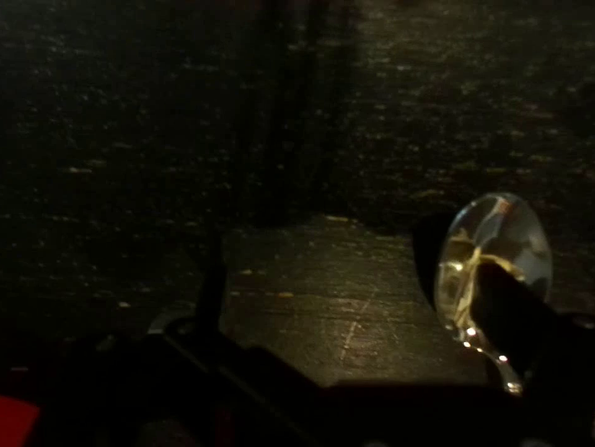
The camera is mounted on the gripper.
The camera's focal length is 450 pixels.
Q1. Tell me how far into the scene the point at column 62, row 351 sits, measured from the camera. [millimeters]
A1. ~176 millimeters.

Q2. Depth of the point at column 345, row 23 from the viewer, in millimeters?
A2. ~156 millimeters.

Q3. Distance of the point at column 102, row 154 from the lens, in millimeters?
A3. ~160 millimeters.

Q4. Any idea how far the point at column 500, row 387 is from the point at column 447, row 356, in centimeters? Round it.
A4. ~3 centimeters.

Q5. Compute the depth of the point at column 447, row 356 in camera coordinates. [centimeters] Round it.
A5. ~19 centimeters.

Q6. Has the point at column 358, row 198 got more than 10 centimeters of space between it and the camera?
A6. Yes.

